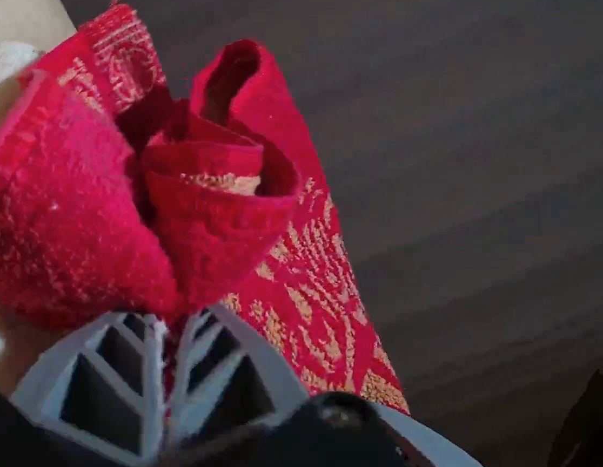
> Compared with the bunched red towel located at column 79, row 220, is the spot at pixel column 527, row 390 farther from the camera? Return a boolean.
true
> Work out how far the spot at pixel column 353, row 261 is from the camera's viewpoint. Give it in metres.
1.157 m
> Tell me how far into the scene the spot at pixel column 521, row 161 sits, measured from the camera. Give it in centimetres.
108.9 cm
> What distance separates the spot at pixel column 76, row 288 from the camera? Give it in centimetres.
10.8 cm
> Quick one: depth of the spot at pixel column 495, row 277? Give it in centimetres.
123.0 cm
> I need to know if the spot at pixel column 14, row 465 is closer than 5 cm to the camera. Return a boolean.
false
